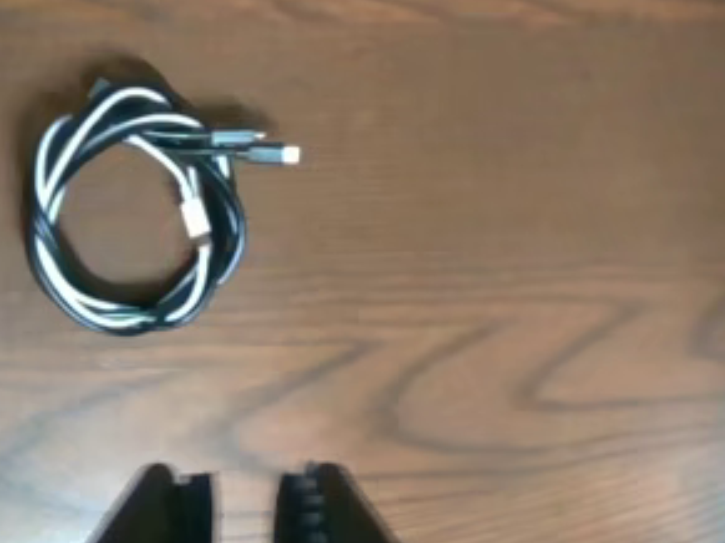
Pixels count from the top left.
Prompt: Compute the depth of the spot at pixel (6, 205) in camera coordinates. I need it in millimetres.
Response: 369

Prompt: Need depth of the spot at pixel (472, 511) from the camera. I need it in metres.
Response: 0.493

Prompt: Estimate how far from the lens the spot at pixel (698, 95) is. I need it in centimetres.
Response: 57.4

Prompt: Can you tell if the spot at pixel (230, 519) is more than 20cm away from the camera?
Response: yes

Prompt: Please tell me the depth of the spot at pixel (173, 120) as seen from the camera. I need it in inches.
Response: 15.0

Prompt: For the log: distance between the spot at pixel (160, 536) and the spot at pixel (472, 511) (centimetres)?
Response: 44.1

